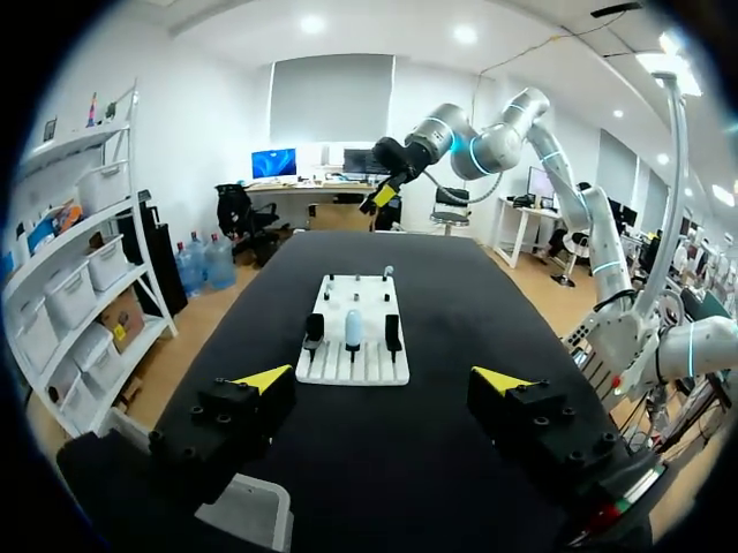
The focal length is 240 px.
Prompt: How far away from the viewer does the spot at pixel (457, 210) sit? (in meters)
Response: 2.242

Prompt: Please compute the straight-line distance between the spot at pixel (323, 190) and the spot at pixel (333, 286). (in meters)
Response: 2.015

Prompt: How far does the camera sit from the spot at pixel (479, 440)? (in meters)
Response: 0.226

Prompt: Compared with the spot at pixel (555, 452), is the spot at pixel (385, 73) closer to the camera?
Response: No

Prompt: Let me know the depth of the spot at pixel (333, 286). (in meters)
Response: 0.524

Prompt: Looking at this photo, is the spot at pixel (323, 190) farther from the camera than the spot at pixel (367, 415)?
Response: Yes

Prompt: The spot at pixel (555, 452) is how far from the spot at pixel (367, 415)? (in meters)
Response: 0.263

